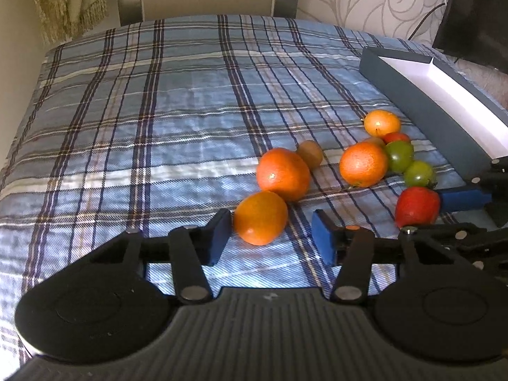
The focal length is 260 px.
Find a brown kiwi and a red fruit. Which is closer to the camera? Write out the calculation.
Brown kiwi: pixel (309, 153), depth ≈ 20.6 cm
Red fruit: pixel (416, 207), depth ≈ 15.5 cm
Depths: 15.5 < 20.6
Closer to the camera: red fruit
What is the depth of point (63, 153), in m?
0.196
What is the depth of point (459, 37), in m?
0.623
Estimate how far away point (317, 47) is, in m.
0.427
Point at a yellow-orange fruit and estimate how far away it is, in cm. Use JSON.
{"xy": [382, 123], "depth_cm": 24.3}
